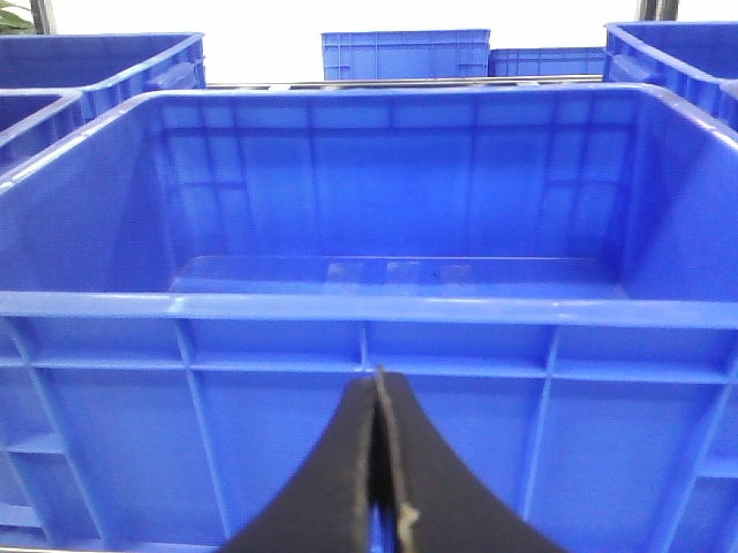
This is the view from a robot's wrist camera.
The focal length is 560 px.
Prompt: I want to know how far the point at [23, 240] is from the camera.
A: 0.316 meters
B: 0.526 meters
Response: A: 0.316 meters

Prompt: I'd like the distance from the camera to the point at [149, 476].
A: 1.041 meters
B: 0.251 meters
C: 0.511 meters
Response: B: 0.251 meters

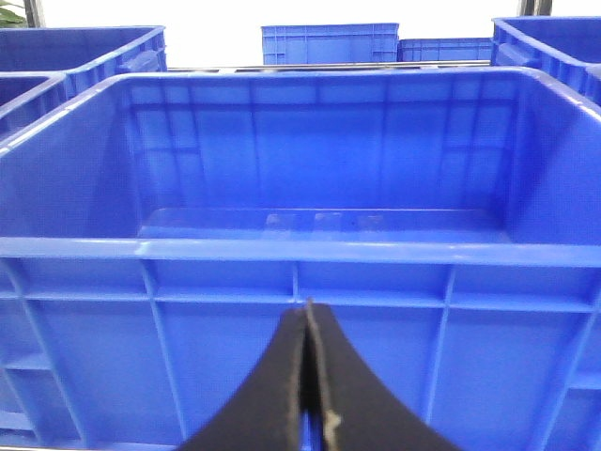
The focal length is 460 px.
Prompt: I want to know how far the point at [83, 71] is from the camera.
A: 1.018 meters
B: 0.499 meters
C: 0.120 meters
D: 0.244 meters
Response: B: 0.499 meters

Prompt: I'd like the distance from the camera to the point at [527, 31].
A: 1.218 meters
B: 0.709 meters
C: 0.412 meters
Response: B: 0.709 meters

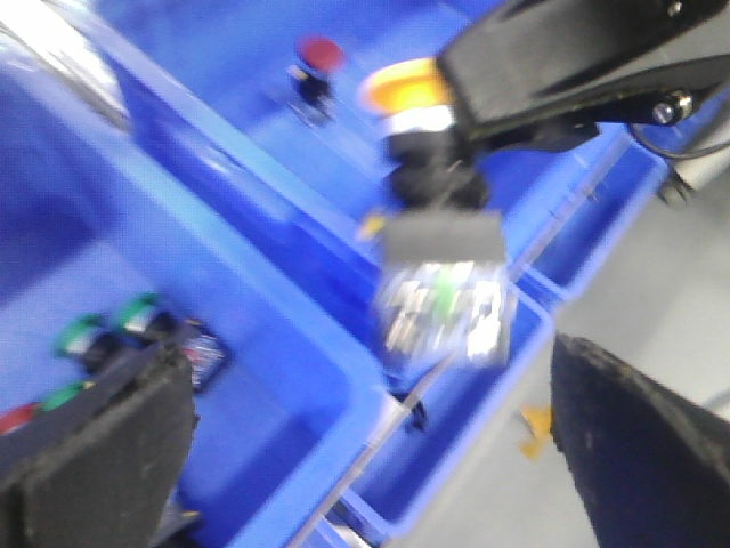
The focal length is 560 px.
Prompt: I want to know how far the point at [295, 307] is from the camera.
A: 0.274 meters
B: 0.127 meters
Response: A: 0.274 meters

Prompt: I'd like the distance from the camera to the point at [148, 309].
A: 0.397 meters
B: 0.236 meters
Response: A: 0.397 meters

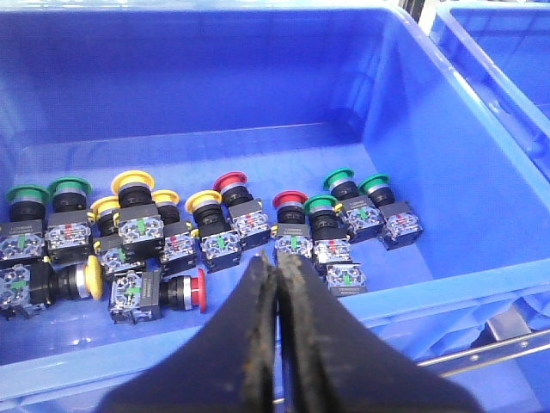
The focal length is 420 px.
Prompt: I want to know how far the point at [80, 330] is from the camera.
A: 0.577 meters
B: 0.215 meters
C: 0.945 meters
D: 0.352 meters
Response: D: 0.352 meters

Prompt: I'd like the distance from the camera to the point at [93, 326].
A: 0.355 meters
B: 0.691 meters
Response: A: 0.355 meters

